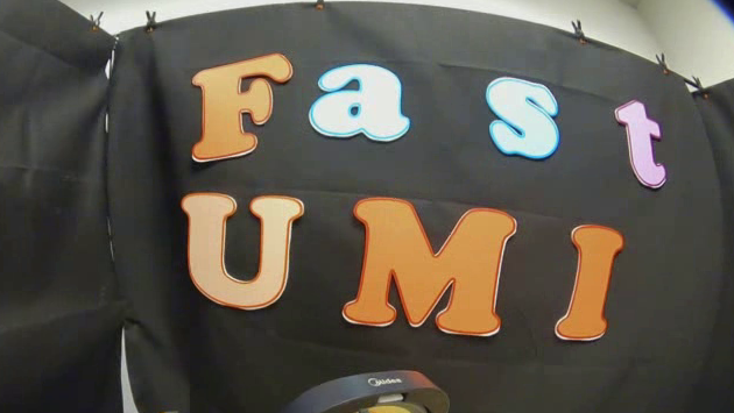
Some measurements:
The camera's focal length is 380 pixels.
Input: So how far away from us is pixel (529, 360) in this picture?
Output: The depth is 74.9 cm.
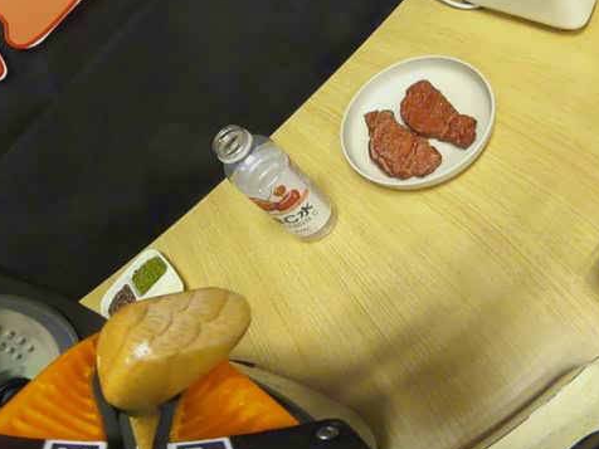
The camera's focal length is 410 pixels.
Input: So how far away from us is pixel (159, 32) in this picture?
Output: The depth is 48.5 cm.
